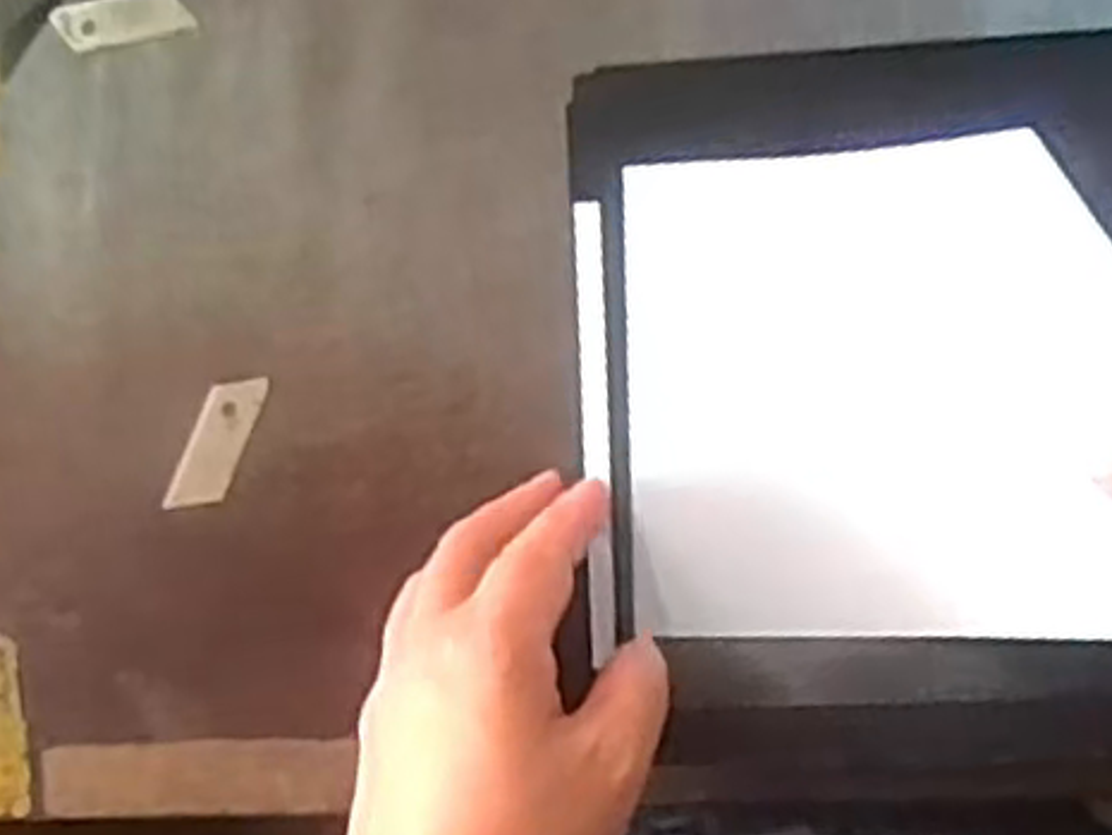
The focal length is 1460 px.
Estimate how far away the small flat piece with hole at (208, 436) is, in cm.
48.3
